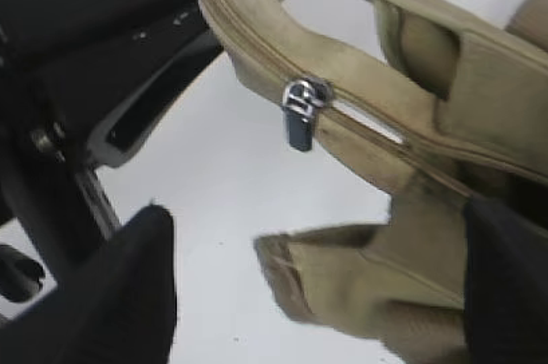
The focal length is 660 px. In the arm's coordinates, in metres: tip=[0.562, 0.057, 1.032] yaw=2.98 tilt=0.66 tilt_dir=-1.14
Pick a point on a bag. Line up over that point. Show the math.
Bag: at (547, 115)
Spot straight below the gripper: (493, 209)
Error right in the image ~ 0.039 m
Error up in the image ~ 0.029 m
Image right, in the arm's axes = (cos(yaw), sin(yaw)) = (cos(2.98), sin(2.98)) = (-0.987, 0.161)
Image up, in the arm's axes = (-sin(yaw), cos(yaw)) = (-0.161, -0.987)
Move = error right * image right + error up * image up = 0.039 * (-0.987, 0.161) + 0.029 * (-0.161, -0.987) = (-0.043, -0.022) m
Target = tip + move = (0.562, 0.057) + (-0.043, -0.022) = (0.519, 0.035) m
Distance to move = sqrt((-0.043)**2 + (-0.022)**2) = 0.048 m
Lined up before the move (within 0.02 m)? 0.048 >= 0.02, so no
